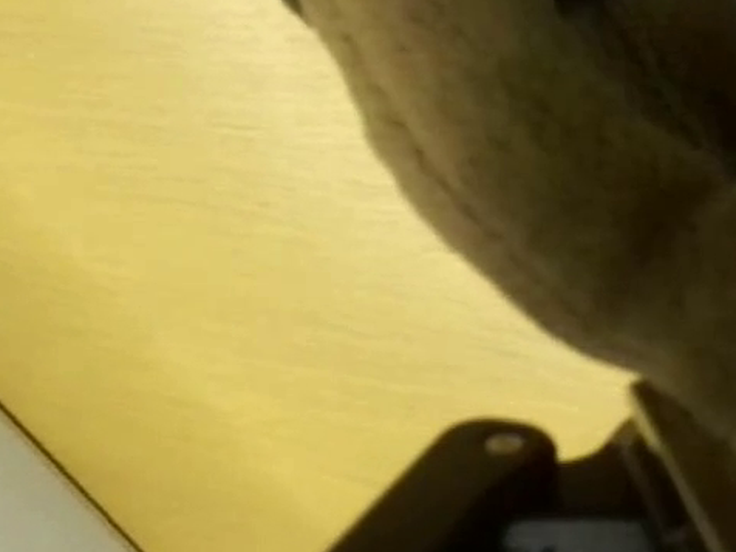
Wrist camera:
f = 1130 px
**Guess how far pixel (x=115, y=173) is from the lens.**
20.4 in

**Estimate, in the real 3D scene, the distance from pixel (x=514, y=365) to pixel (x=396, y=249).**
2.5 in

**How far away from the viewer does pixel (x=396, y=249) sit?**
17.4 in

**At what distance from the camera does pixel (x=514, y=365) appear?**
17.3 in

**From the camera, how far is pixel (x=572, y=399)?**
16.9 in

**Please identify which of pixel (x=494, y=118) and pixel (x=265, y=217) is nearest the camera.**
Pixel (x=494, y=118)

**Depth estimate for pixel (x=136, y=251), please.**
21.3 in

